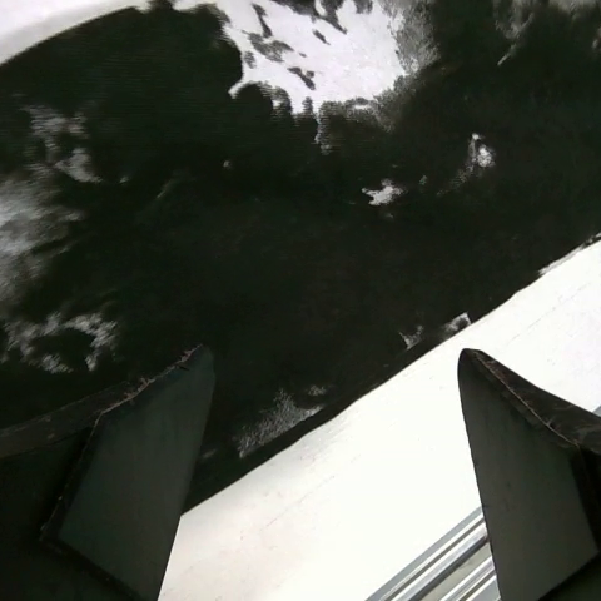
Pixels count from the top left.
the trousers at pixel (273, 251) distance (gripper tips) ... 69 mm
